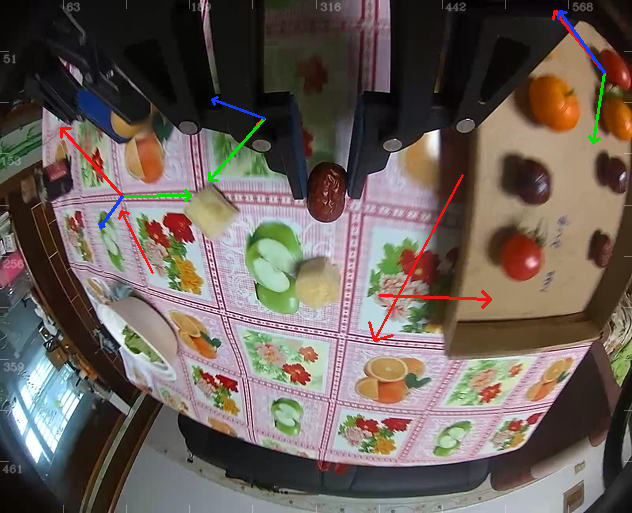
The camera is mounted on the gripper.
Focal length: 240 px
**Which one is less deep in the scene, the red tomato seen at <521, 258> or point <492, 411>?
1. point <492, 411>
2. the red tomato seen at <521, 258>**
2.

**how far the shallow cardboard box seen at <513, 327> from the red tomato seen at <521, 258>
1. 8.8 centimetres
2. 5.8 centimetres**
1.

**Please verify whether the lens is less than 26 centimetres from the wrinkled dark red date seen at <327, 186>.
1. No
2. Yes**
2.

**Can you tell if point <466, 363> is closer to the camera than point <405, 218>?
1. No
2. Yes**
1.

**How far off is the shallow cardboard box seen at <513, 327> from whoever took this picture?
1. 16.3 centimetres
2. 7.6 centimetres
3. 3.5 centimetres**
1.

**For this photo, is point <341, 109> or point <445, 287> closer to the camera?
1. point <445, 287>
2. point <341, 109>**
2.

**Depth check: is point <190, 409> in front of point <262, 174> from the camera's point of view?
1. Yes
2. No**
2.

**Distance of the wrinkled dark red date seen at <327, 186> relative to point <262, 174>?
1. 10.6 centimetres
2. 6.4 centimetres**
2.

